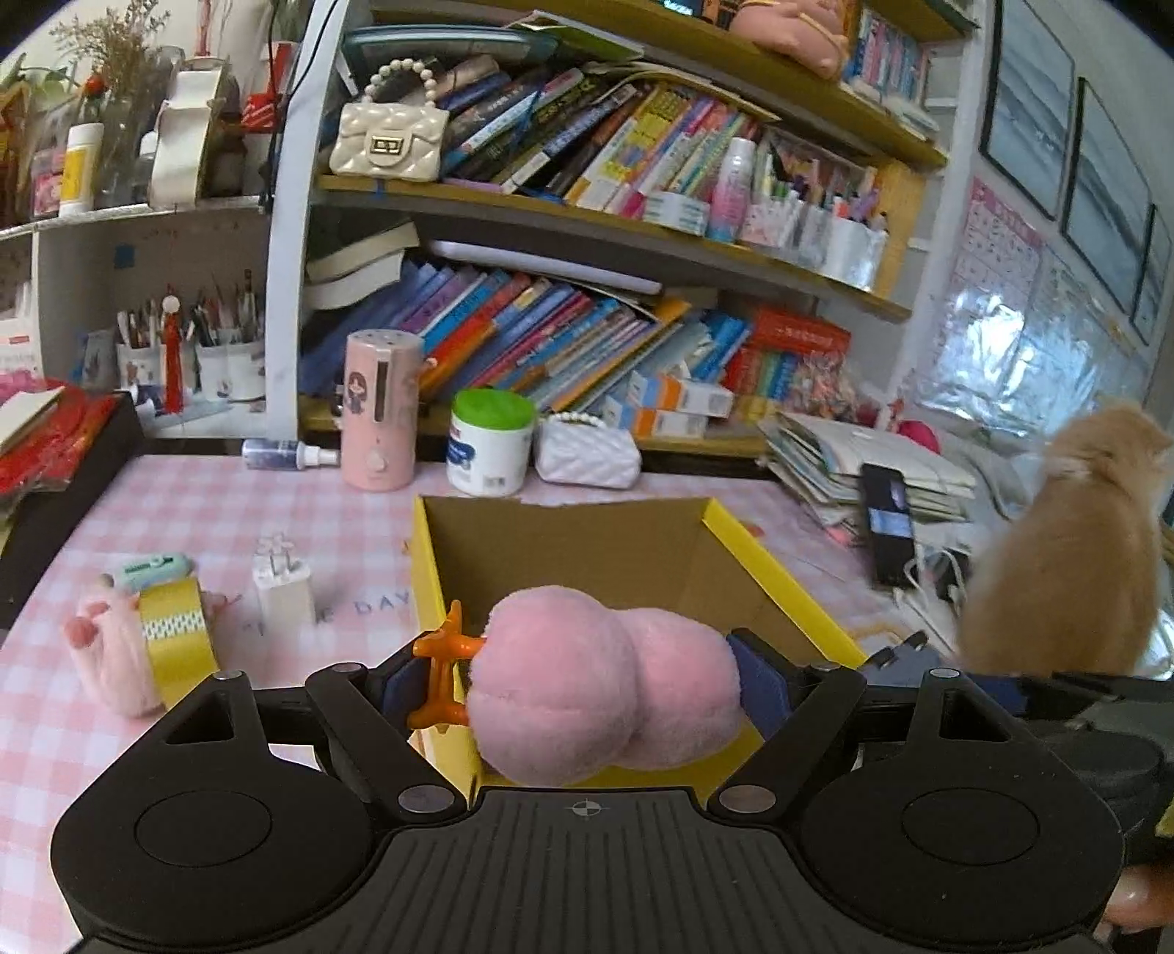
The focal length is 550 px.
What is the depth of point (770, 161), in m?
0.637
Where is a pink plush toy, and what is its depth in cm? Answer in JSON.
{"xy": [602, 698], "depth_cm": 11.3}
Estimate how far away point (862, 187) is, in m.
0.720
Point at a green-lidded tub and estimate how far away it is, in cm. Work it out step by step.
Location: (490, 448)
Edges: (448, 436), (530, 448)
Apparent span = √((530 − 448)² + (448 − 436)²) = 83 px
Physical span ≈ 9.3 cm
Distance from the camera = focal length × physical span / apparent span = 550 × 9.3 / 83 = 61.6 cm
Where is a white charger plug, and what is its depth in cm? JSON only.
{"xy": [283, 595], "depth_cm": 35.1}
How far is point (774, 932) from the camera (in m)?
0.038
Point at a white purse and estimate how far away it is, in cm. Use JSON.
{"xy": [588, 452], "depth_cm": 65.7}
